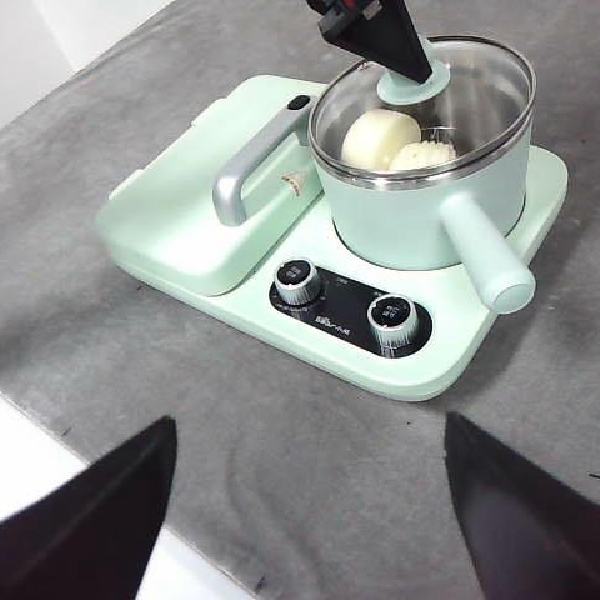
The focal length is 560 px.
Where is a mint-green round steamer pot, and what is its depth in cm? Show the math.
Location: (443, 215)
Edges: (319, 173), (525, 175)
Span in the image = √((525 - 319)² + (175 - 173)²) = 206 px
Actual span ≈ 14.3 cm
Depth = focal length × actual span / span in the image = 560 × 14.3 / 206 = 38.9 cm
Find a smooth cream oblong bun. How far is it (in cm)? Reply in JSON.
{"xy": [379, 131], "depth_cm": 42.1}
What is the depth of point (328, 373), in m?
0.448
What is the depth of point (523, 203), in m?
0.428
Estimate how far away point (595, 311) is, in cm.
42.6
